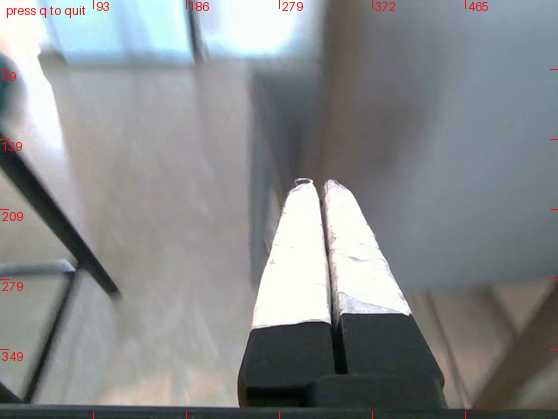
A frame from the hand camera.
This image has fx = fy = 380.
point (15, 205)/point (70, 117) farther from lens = Point (70, 117)
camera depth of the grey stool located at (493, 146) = 24.0 cm
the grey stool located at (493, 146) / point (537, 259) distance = 17.1 cm
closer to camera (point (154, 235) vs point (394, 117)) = Point (394, 117)
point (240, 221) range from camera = 116.9 cm
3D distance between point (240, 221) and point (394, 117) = 97.3 cm
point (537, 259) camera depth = 34.4 cm
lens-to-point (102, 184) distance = 125.5 cm
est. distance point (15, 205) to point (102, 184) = 25.1 cm
